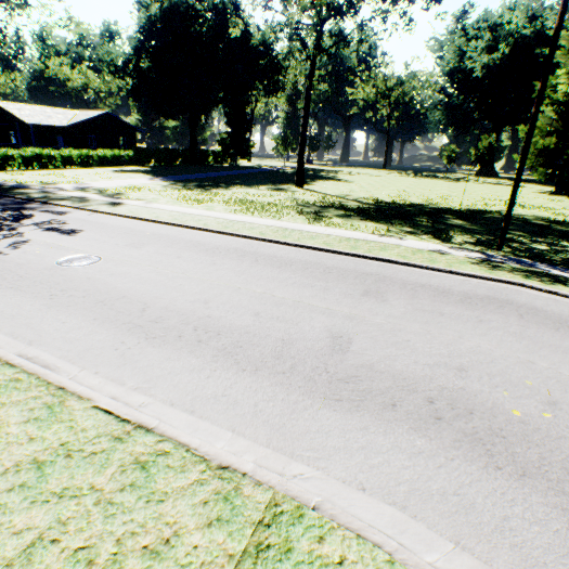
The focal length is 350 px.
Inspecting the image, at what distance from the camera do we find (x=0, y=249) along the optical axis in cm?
1037

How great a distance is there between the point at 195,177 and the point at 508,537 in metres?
35.9

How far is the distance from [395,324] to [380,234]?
801cm

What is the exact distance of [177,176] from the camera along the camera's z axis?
34.9 m

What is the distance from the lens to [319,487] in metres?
3.82

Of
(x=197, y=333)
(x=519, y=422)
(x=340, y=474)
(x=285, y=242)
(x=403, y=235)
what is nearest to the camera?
(x=340, y=474)

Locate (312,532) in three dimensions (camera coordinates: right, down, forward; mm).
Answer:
(249, 2239, 3279)

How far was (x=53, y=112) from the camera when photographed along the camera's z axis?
1669 inches

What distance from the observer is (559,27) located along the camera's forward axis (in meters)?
10.7

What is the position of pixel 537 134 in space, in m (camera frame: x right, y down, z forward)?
(26.97, -16.11, 36.81)

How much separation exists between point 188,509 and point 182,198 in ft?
65.8

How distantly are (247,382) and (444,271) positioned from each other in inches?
310

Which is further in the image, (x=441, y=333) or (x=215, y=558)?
(x=441, y=333)

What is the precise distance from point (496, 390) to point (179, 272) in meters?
7.56

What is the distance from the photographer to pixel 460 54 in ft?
187

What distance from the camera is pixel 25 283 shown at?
27.0 feet

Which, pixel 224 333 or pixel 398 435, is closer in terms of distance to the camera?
pixel 398 435

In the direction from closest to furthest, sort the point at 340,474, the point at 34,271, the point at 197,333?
1. the point at 340,474
2. the point at 197,333
3. the point at 34,271

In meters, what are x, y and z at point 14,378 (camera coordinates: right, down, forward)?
(-3.83, 1.32, 4.92)

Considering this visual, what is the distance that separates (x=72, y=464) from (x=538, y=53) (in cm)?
7099

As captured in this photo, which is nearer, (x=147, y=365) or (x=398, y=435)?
(x=398, y=435)

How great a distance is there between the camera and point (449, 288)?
945cm

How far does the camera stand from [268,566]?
9.86 feet
